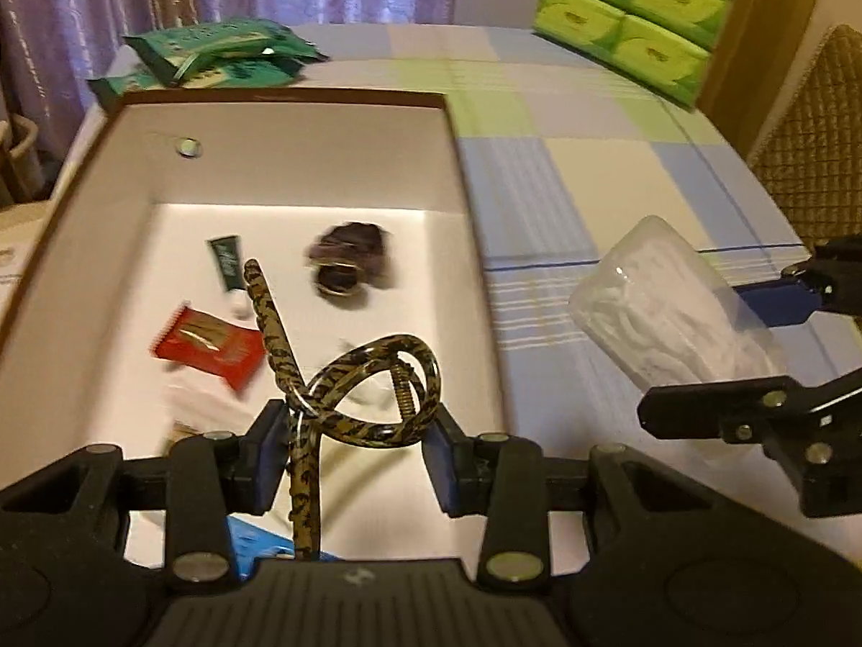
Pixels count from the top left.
[request] which is nearer, the red packet @ column 211, row 345 or the green tube @ column 227, row 265
(A) the red packet
(B) the green tube
[reply] (A)
[request] How much distance lies between the dark hair accessory @ column 351, row 261 and the green tube @ column 227, row 265, point to point?
(A) 1.8 inches
(B) 3.9 inches
[reply] (B)
[request] gripper aperture needed for the dark hair accessory @ column 351, row 261?
(A) 1.0 inches
(B) 0.5 inches
(C) 0.2 inches
(D) 2.1 inches
[reply] (D)
[request] Estimate the camera's range to the dark hair accessory @ column 351, row 261.
(A) 14.4 inches
(B) 3.5 inches
(C) 7.1 inches
[reply] (A)
[request] distance from the red packet @ column 211, row 345 to the brown box @ column 283, row 97?
(A) 4.4 inches
(B) 7.2 inches
(C) 11.7 inches
(D) 2.7 inches
[reply] (B)
[request] What's the actual width across the red packet @ column 211, row 345?
(A) 6.9 inches
(B) 3.2 inches
(C) 1.4 inches
[reply] (C)
